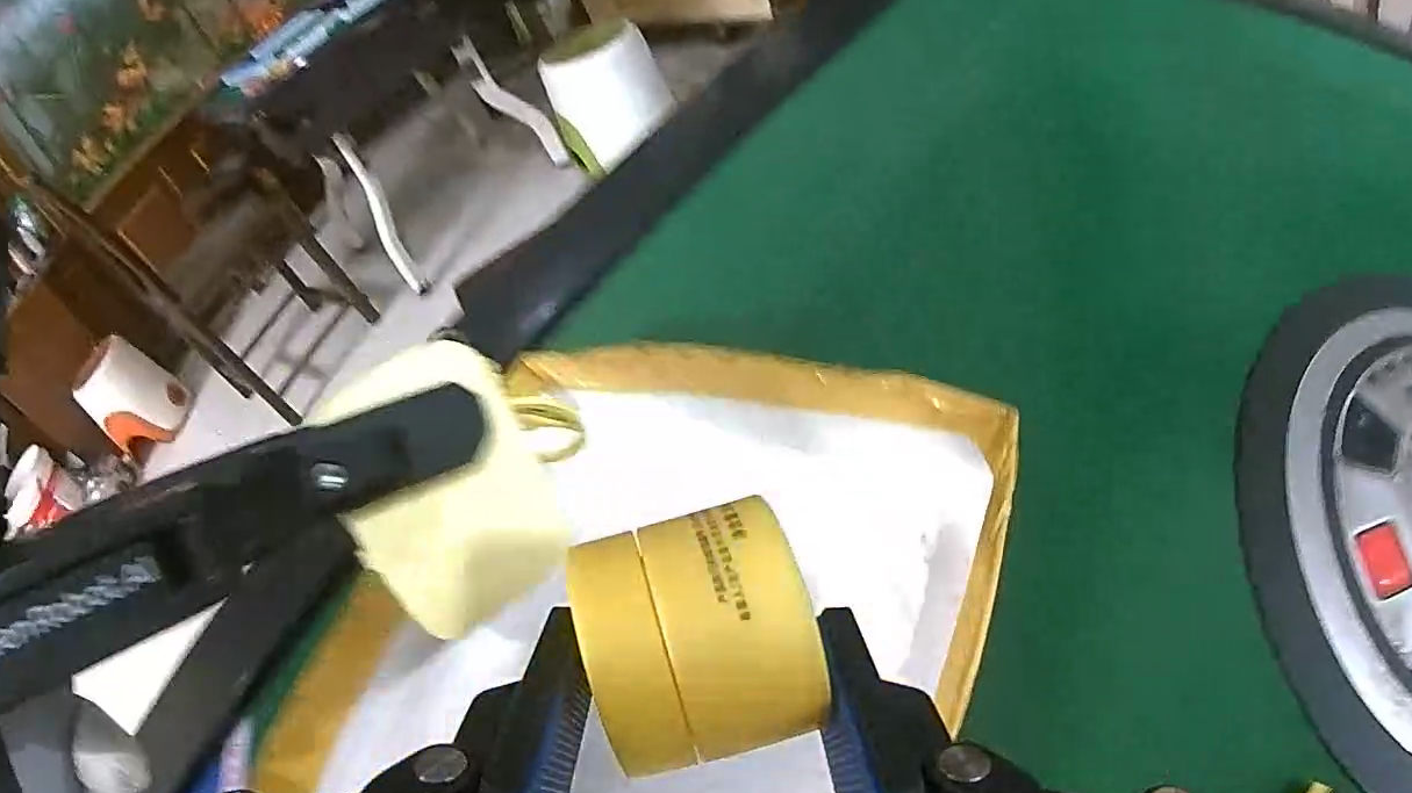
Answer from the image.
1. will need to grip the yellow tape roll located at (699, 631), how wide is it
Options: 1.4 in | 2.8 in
1.4 in
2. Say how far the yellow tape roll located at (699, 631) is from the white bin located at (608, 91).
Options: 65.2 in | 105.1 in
65.2 in
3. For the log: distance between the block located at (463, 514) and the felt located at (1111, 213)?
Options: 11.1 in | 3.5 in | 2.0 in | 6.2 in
11.1 in
